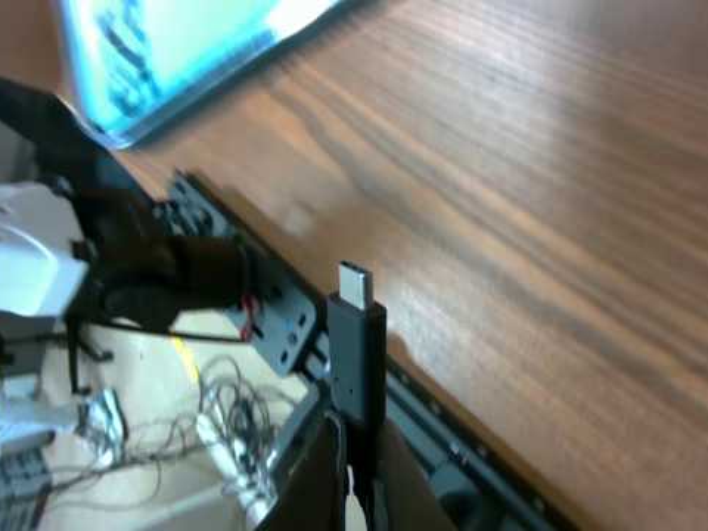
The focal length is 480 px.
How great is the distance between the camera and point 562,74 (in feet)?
0.869

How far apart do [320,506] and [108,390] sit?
2.489m

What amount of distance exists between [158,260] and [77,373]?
2.485 meters

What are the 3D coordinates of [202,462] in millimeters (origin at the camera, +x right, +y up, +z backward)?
(-541, -707, -1716)

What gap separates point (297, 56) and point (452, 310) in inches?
9.74

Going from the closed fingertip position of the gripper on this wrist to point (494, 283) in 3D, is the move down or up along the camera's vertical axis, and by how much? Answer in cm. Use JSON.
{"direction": "up", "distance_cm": 2.3}

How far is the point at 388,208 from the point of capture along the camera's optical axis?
0.339 metres

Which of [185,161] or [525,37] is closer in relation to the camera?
[525,37]

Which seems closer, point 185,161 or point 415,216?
point 415,216

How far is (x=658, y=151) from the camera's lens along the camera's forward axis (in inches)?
9.29

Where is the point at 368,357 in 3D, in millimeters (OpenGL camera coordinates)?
(2, -16, -82)

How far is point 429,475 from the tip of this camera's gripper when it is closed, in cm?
22.6

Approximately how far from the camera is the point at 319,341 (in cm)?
35.3

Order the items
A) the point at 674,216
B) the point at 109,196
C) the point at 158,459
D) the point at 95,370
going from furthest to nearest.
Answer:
the point at 95,370
the point at 158,459
the point at 109,196
the point at 674,216

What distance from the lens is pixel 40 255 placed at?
0.253 metres

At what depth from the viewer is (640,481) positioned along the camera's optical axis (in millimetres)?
241

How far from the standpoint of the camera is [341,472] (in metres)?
0.070

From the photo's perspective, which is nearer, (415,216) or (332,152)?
(415,216)

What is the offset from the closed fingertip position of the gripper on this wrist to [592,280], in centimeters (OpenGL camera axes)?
(12.8, 2.6, -16.1)

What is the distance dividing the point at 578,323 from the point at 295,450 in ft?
0.695

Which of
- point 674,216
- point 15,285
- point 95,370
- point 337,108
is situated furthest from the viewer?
point 95,370

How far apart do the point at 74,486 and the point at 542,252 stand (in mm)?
2802

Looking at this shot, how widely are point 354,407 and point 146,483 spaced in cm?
221.5

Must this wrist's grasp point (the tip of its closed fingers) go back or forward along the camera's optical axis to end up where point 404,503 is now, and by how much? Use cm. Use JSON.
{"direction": "back", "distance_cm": 3.4}

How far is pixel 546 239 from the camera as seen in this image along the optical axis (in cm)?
27.1

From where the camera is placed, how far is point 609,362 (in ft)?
0.820

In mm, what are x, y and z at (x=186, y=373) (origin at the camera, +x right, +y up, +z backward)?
(-638, -414, -1831)
